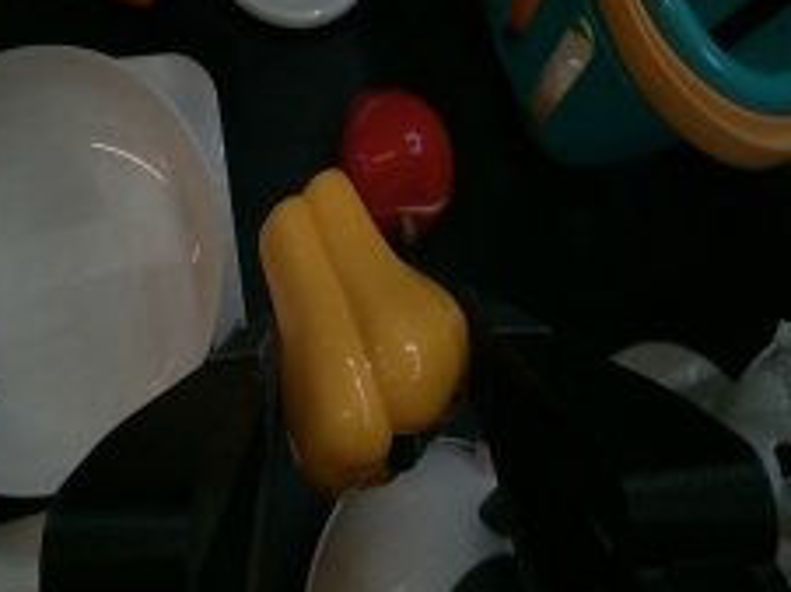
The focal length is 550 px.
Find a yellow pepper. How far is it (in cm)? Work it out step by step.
Pixel: (407, 369)
Endpoints: (283, 338), (460, 313)
Span in the image = √((460 − 283)² + (338 − 313)²) = 179 px
Physical span ≈ 4.1 cm
Distance from the camera = focal length × physical span ÷ span in the image = 550 × 4.1 ÷ 179 = 12.6 cm
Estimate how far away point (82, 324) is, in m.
0.199
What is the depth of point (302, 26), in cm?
28.1
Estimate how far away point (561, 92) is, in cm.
25.9
